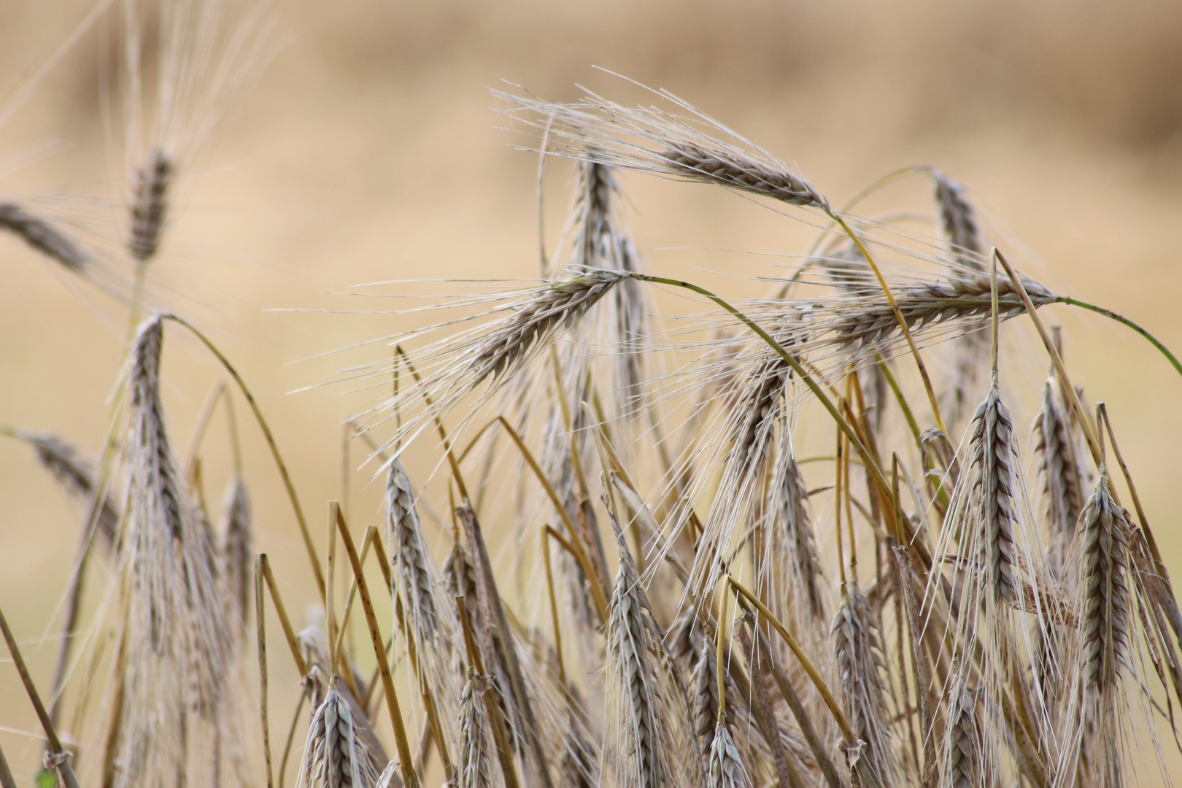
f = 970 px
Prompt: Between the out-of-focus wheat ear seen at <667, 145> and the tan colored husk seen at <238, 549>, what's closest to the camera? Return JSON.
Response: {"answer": "out-of-focus wheat ear"}

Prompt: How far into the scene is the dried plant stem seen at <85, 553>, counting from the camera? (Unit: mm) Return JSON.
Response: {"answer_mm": 372}

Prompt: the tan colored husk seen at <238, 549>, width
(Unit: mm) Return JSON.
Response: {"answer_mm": 14}

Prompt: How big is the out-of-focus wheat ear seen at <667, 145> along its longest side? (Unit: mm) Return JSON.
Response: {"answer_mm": 104}

